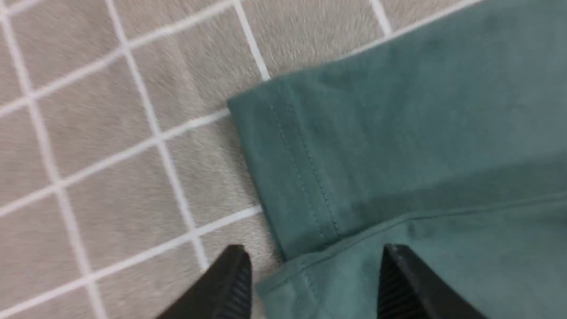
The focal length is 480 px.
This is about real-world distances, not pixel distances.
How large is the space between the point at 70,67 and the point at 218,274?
0.144m

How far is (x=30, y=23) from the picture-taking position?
0.690 feet

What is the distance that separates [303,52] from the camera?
0.184 metres

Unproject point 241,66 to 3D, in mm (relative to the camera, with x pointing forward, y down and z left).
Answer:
(189, -37, 16)

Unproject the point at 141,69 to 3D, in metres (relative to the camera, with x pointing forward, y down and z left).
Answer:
(0.197, -0.036, 0.058)

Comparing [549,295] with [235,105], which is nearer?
[549,295]

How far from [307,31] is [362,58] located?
0.078 feet

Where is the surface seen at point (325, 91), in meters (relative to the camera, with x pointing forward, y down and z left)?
(0.180, -0.026, -0.016)

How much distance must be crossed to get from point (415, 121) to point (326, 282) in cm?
6.7

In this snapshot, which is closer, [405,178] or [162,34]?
[405,178]

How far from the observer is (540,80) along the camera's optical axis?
163 millimetres

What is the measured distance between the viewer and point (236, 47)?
0.190m

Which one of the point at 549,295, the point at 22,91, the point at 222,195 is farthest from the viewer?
the point at 22,91

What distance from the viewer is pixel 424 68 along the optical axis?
173mm

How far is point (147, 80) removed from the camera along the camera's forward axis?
196 mm

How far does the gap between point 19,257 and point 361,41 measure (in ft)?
0.535

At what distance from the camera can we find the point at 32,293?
0.200 metres

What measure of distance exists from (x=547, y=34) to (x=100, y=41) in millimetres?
172

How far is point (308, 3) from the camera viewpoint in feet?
0.604

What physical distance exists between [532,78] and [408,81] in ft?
0.138

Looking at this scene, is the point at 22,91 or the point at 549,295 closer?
the point at 549,295

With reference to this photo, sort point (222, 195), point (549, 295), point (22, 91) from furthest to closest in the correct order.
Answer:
point (22, 91) → point (222, 195) → point (549, 295)

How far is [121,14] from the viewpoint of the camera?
20.1 centimetres
